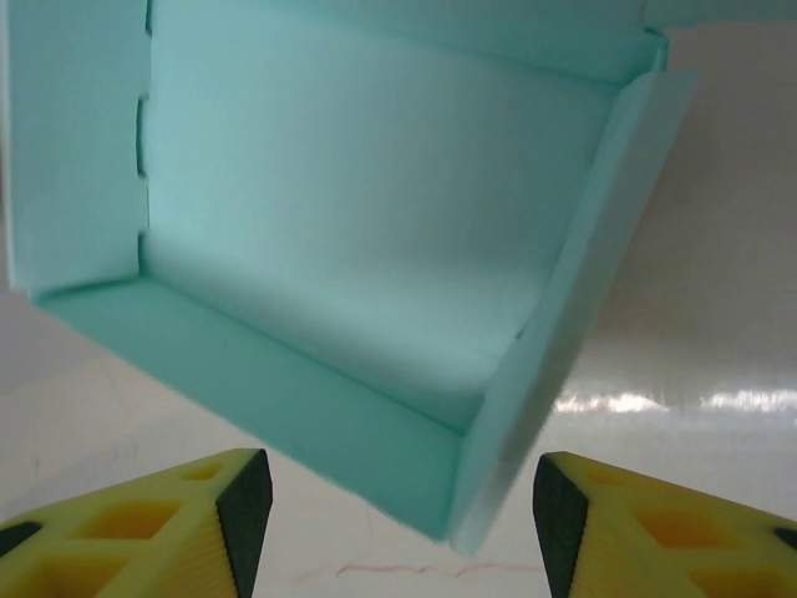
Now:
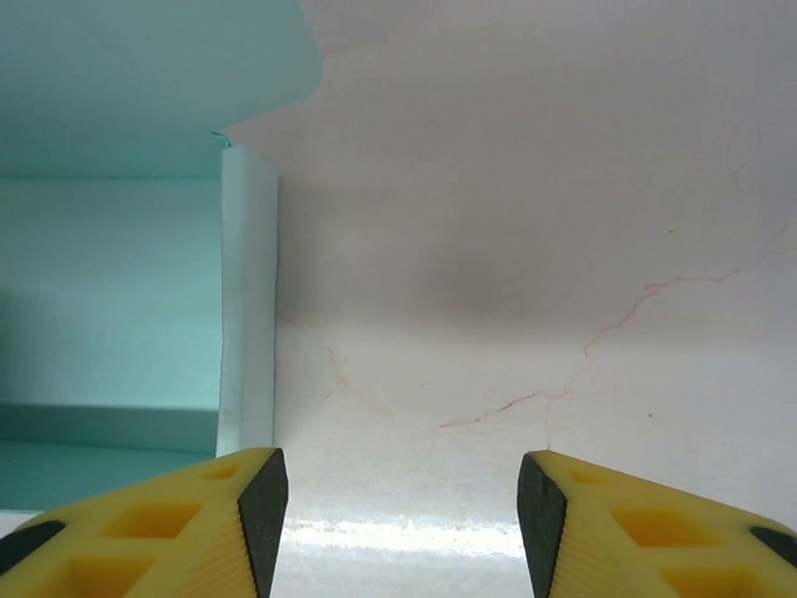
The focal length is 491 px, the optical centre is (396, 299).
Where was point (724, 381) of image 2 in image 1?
out of view
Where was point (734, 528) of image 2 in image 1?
on the gripper
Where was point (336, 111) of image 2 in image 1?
out of view
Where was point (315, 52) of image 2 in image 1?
out of view
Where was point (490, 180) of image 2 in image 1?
out of view
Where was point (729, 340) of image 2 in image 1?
out of view
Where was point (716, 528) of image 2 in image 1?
on the gripper
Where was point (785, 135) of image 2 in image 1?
out of view
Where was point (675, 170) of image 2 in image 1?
out of view
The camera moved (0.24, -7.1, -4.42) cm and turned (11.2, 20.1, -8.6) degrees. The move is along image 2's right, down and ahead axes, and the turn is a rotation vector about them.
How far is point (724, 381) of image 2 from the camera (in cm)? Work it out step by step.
Match in image 1: out of view, so can't triangulate
Depth ~ 15.6 cm
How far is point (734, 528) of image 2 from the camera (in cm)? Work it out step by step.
Match in image 1: it moves with the camera, so can't triangulate
Depth ~ 6.3 cm
